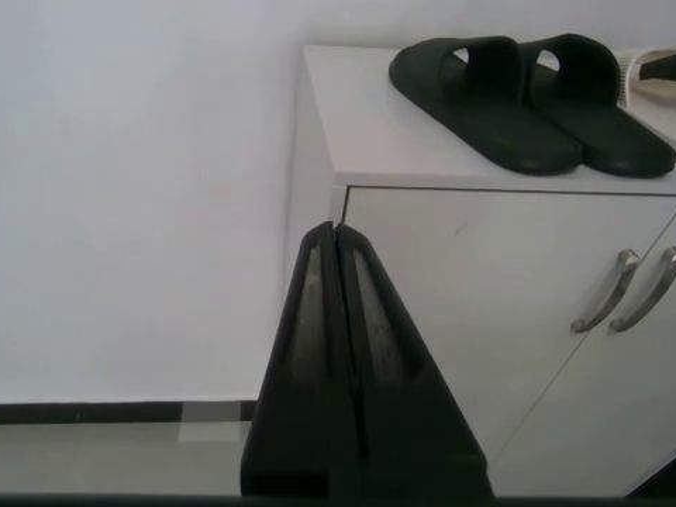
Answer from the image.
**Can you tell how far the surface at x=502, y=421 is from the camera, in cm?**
51.0 centimetres.

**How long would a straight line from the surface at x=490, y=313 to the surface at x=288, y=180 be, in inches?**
Estimated: 12.3 inches.

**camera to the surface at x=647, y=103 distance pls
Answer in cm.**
Maybe 39.6 centimetres.

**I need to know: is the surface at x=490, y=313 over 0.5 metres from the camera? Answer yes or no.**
No

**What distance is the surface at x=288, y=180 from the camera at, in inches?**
That's 23.2 inches.

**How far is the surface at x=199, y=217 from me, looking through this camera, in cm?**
Somewhere near 60.2 centimetres.

